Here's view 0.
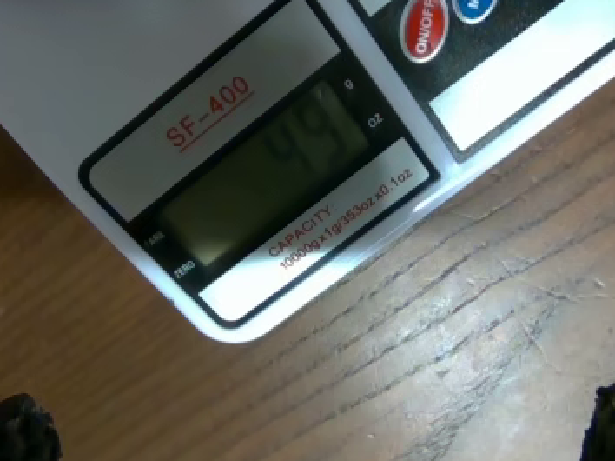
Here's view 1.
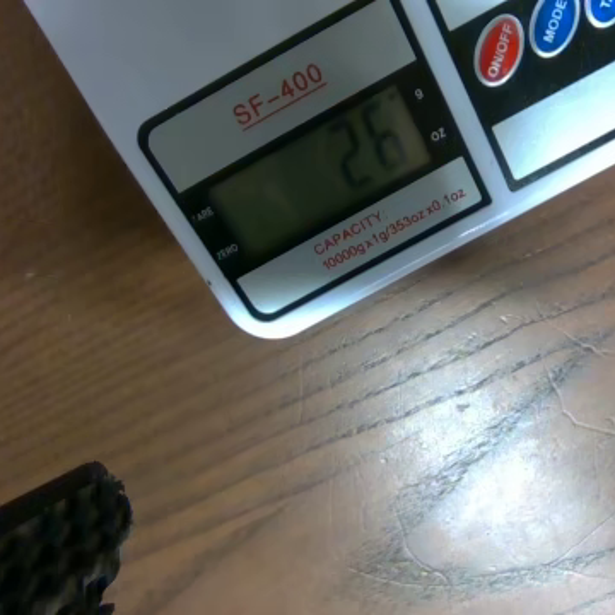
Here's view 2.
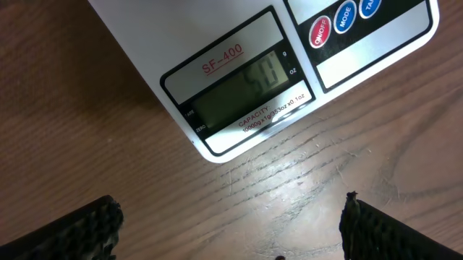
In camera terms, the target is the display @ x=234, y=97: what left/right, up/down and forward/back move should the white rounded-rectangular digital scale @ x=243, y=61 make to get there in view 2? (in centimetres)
Left: 0.5 centimetres, down: 1.8 centimetres, forward: 0.6 centimetres
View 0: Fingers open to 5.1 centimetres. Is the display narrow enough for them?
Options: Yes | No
Yes
